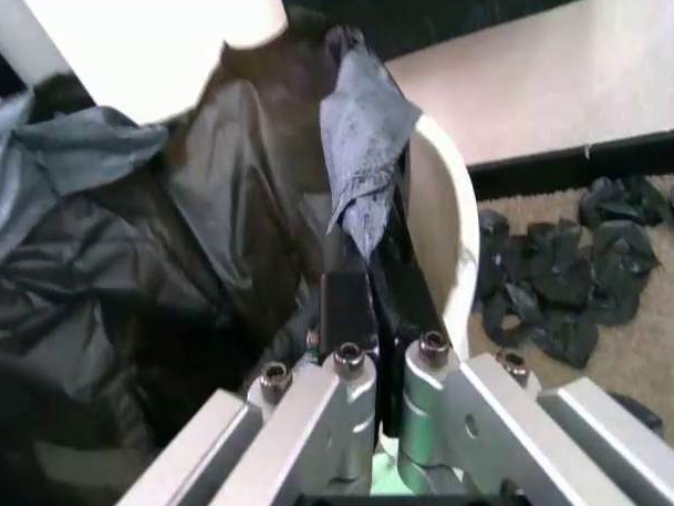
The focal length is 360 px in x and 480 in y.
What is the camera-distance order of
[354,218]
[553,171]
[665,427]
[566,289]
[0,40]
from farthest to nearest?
[0,40], [553,171], [566,289], [665,427], [354,218]

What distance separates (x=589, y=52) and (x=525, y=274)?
0.200 metres

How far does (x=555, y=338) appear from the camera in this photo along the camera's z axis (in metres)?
0.408

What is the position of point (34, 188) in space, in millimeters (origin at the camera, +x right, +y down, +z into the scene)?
(-186, -30, 214)

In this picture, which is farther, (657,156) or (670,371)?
(657,156)

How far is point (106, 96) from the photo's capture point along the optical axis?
25.09 inches

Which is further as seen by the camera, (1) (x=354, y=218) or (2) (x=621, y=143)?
(2) (x=621, y=143)

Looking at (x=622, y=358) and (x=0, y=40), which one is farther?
(x=0, y=40)

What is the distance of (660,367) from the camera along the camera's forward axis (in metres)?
0.361

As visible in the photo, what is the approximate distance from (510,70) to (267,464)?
48.0 cm

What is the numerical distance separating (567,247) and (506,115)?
147 mm

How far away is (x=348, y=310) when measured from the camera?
10.2 cm

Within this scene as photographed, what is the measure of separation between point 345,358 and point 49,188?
0.766ft

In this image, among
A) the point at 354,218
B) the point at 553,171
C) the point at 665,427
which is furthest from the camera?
the point at 553,171

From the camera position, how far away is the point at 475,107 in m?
0.479

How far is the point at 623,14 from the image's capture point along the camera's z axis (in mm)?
380

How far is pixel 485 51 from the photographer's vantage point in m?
0.435

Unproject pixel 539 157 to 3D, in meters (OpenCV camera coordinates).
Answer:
(0.274, -0.097, 0.493)

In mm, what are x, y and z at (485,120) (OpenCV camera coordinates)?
(198, -133, 485)

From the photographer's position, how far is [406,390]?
0.089 m

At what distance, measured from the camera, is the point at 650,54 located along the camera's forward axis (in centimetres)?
39.4

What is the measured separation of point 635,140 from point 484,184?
0.176m

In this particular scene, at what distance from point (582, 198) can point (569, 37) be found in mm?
160
